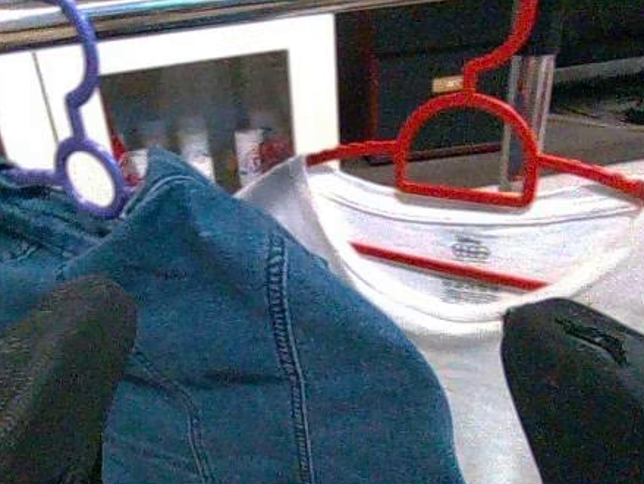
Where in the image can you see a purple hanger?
(79, 135)

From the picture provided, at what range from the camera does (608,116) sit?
3.551 ft

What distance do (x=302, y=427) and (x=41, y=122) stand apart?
1.992 ft

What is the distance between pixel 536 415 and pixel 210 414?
20.6 cm

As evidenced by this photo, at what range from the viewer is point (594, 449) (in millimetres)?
79

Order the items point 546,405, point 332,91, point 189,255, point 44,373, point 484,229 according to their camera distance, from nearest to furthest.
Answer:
point 44,373
point 546,405
point 189,255
point 484,229
point 332,91

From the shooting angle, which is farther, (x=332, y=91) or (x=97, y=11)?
(x=332, y=91)

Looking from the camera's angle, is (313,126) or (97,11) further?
(313,126)

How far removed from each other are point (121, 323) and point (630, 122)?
113.1 cm

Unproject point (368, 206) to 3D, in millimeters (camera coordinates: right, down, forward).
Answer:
(27, -21, 365)

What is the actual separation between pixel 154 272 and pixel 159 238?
0.017 m

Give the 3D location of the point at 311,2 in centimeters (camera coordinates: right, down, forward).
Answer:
(-0.5, -10.6, 27.0)

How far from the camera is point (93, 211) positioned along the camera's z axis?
0.278 m

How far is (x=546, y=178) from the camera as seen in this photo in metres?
0.339

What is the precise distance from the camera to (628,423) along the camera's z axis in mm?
73

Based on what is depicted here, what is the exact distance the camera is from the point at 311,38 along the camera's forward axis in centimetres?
78.0

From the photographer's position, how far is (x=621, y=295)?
327mm

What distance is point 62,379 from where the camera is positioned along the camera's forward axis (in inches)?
2.71
